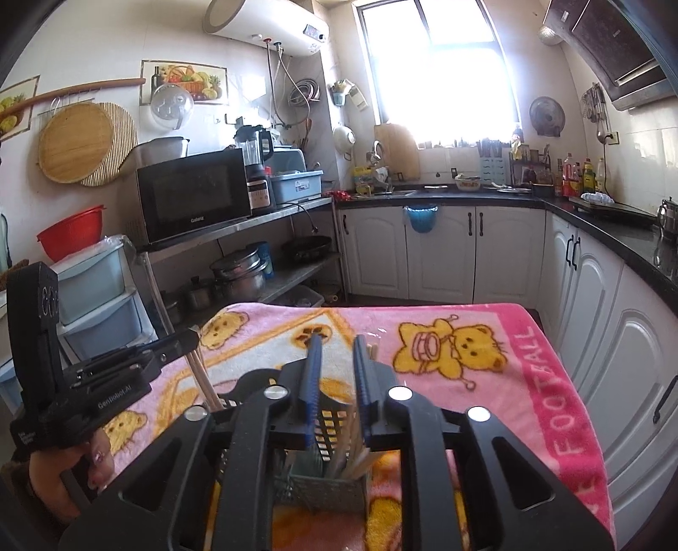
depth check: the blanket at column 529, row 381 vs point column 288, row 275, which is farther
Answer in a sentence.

Out of the blanket at column 529, row 381 and point column 288, row 275, the one further from the camera is point column 288, row 275.

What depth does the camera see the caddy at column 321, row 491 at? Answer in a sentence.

In this image, the depth of the caddy at column 321, row 491 is roughly 0.168 m.

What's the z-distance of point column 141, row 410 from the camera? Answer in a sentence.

In camera coordinates, point column 141, row 410 has a depth of 0.344 m.

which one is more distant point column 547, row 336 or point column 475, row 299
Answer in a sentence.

Comparing how far point column 547, row 336 and point column 475, row 299 are from the camera, the farther is point column 475, row 299.

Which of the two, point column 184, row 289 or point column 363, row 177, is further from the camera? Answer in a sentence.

Measured from the camera, the farther of point column 184, row 289 and point column 363, row 177 is point column 363, row 177.

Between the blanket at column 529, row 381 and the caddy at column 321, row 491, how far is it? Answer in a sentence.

The blanket at column 529, row 381 lies at a distance from the caddy at column 321, row 491 of about 0.344 m.

